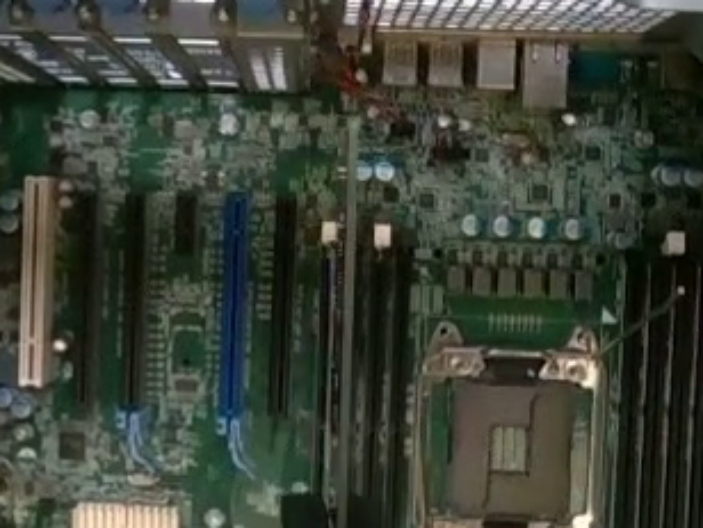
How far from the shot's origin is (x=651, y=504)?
15.04 inches

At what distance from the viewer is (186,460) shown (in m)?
0.374

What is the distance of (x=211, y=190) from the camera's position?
1.216 feet

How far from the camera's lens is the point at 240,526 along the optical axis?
0.376 metres

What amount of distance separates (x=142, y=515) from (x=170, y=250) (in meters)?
0.111

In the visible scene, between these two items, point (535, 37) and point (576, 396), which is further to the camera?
point (576, 396)

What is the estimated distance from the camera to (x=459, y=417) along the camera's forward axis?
377 millimetres

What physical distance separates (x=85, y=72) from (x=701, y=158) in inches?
9.83

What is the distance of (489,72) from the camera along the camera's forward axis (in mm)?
346

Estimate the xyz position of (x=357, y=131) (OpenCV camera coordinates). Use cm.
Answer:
(0.2, -5.5, 37.3)

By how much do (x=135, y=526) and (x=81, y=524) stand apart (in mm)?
23

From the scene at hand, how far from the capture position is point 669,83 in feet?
1.206

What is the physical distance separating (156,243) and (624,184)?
0.636 feet

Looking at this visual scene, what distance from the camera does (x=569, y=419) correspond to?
1.246 feet

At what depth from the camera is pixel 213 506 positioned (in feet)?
1.230

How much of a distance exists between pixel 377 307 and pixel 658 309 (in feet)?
0.374

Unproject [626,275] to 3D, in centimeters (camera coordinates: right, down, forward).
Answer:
(11.1, 0.5, 37.9)

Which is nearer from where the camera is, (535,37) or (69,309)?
(535,37)

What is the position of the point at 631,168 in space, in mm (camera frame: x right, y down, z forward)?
(113, -39, 379)

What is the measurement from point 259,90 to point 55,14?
0.114m
